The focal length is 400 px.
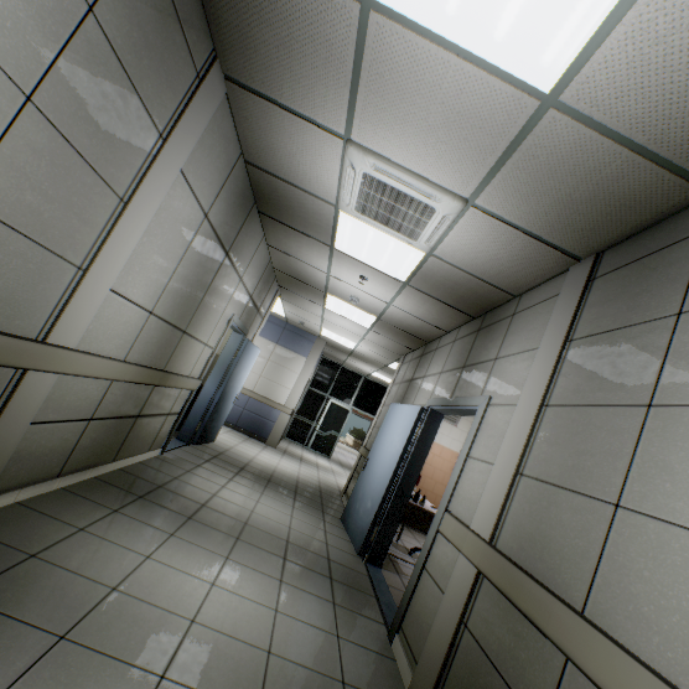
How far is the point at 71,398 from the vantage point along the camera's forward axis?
2961 millimetres

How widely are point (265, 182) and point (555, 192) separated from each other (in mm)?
2774

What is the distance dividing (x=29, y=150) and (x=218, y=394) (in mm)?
5463

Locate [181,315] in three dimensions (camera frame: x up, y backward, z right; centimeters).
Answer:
(29, -416, -166)

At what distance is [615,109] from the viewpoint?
1845 mm

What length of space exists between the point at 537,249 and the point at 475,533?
217 centimetres

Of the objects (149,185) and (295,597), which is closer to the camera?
(149,185)

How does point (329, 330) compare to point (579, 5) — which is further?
point (329, 330)

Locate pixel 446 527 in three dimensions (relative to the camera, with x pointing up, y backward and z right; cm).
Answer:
(-143, -302, 80)

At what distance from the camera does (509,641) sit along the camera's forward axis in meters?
1.92

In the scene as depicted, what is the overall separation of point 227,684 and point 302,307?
23.7 ft

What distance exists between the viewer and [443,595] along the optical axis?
2.71m

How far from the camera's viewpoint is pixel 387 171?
2979mm

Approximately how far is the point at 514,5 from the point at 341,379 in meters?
13.3

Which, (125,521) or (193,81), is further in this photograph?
(125,521)

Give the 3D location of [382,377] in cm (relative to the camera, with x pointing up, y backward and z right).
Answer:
(-112, -1324, 129)

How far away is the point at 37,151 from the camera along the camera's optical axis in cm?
187

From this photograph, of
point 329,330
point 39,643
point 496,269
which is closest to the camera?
point 39,643

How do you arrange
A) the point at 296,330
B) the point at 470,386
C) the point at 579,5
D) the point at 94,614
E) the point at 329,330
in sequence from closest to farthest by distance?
the point at 579,5 < the point at 94,614 < the point at 470,386 < the point at 329,330 < the point at 296,330

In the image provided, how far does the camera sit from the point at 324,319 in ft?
29.1

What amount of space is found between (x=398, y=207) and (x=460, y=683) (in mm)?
3273

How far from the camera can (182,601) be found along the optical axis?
251cm

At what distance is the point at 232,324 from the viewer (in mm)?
6050
